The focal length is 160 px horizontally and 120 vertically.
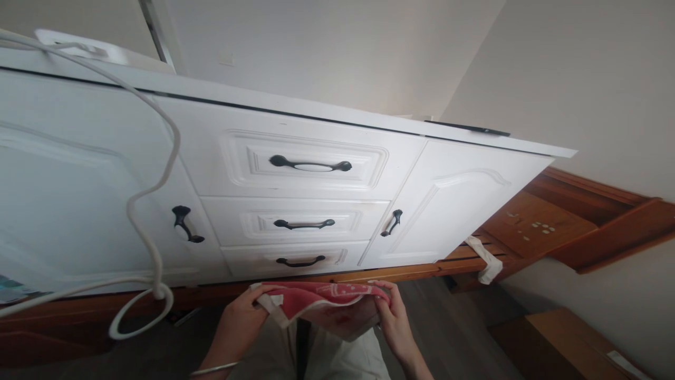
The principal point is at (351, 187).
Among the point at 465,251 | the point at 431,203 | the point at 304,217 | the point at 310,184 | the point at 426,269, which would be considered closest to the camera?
the point at 310,184

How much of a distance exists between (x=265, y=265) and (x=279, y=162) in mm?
471

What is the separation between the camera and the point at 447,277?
1227 mm

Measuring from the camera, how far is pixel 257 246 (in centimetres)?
44.4

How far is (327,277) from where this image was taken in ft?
2.151

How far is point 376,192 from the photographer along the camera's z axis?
1.234 ft

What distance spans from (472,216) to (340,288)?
1.600ft

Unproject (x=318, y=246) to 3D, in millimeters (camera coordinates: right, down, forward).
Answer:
(-99, 236, 491)

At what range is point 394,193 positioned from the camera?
0.392m

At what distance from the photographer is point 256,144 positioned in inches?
10.01

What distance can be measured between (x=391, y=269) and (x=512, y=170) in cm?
68.9

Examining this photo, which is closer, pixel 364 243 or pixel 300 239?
pixel 300 239

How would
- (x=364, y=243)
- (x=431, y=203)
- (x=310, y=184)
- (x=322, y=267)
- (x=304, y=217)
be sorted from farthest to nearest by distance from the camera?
(x=322, y=267)
(x=364, y=243)
(x=431, y=203)
(x=304, y=217)
(x=310, y=184)

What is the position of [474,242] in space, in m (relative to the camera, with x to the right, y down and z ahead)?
(0.753, 0.452, 1.005)

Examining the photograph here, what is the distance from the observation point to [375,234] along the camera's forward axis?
1.618ft

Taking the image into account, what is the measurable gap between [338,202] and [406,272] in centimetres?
64.8

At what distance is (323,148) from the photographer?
0.922 feet

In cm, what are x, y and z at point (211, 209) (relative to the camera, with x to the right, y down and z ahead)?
(-28.3, 6.0, 33.0)

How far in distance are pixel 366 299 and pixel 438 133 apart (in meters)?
0.464

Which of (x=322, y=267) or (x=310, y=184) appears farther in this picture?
(x=322, y=267)

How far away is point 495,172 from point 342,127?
0.415 metres

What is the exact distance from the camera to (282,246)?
461 mm
